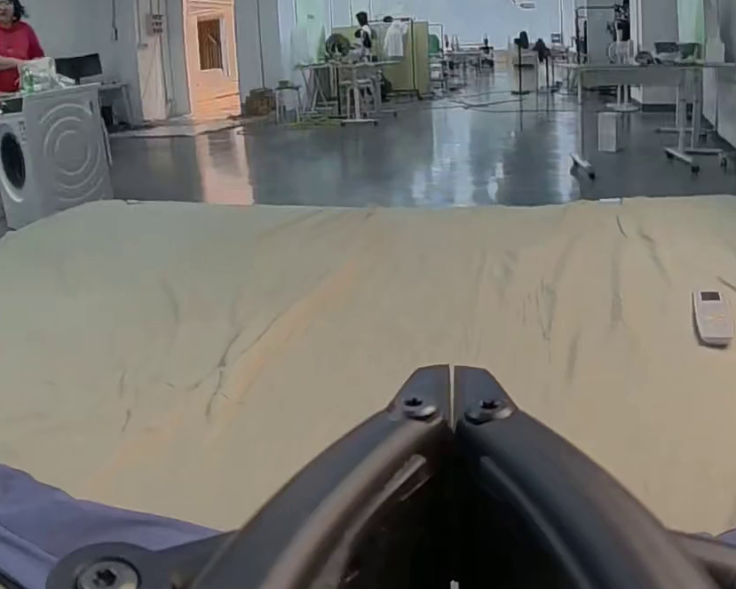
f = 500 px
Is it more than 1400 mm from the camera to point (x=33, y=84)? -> yes
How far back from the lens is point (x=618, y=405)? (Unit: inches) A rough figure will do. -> 20 in
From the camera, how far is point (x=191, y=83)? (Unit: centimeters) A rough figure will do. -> 722 cm
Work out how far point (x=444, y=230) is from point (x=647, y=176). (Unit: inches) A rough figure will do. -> 98 in
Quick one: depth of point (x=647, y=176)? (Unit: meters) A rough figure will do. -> 2.84 m
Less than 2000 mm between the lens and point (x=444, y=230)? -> yes
